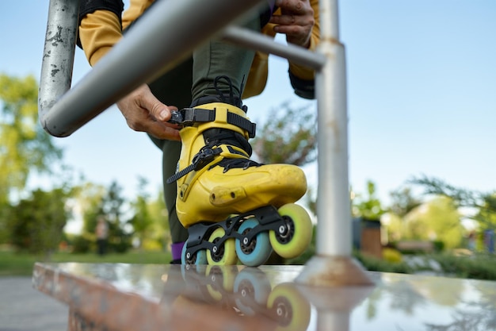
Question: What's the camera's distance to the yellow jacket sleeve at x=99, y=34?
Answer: The depth is 1.24 meters.

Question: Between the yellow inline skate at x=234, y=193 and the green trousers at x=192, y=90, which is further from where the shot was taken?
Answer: The green trousers, by depth.

